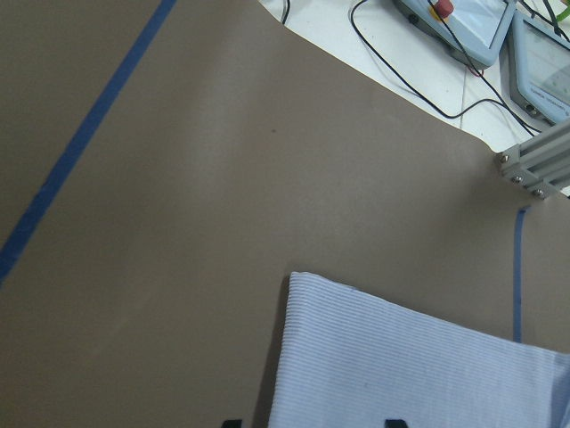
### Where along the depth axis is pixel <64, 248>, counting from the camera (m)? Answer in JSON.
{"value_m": 0.248}

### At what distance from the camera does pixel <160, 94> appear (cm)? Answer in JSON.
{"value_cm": 31.1}

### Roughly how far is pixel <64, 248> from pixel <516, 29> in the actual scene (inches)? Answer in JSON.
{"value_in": 32.5}

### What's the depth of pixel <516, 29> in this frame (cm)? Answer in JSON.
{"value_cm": 74.9}

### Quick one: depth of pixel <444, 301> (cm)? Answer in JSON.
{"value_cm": 35.8}

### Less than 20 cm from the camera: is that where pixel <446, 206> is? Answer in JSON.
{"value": false}

